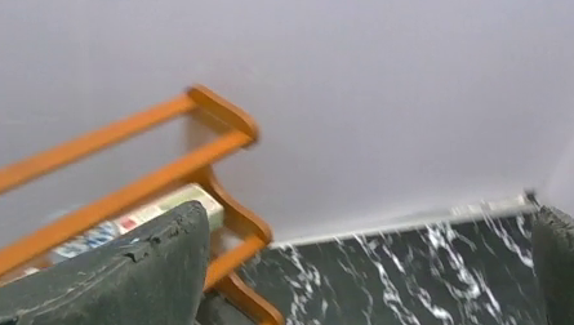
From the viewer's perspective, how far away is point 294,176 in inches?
33.69

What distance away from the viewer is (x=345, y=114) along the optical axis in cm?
81.0

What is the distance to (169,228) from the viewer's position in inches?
5.02

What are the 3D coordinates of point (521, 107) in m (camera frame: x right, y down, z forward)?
(0.402, -0.094, 0.906)

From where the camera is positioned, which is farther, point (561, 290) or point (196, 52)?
point (196, 52)

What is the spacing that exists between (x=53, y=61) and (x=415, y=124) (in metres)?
0.503

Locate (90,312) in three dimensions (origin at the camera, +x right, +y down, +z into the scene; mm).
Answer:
(-30, 24, 94)

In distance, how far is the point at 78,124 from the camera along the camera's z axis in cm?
70.6

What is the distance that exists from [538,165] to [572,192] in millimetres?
81

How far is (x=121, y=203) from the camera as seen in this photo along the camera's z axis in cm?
52.2

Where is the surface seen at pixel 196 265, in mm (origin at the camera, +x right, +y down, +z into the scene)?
(-22, 25, 145)

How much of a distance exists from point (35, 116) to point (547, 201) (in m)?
0.898

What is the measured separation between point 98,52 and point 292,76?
0.233 meters

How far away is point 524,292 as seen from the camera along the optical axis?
0.873 meters

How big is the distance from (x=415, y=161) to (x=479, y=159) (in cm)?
13.5

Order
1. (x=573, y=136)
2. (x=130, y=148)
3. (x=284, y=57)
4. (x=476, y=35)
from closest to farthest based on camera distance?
1. (x=130, y=148)
2. (x=284, y=57)
3. (x=476, y=35)
4. (x=573, y=136)

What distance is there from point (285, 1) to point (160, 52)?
15.8 centimetres

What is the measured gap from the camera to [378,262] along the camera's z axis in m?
0.893

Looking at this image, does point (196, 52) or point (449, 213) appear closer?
point (196, 52)

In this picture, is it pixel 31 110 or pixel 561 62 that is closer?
pixel 31 110

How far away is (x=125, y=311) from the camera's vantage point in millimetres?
106

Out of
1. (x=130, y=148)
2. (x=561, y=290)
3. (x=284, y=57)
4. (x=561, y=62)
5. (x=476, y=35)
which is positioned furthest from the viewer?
(x=561, y=62)

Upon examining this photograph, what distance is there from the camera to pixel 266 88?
74.8 centimetres
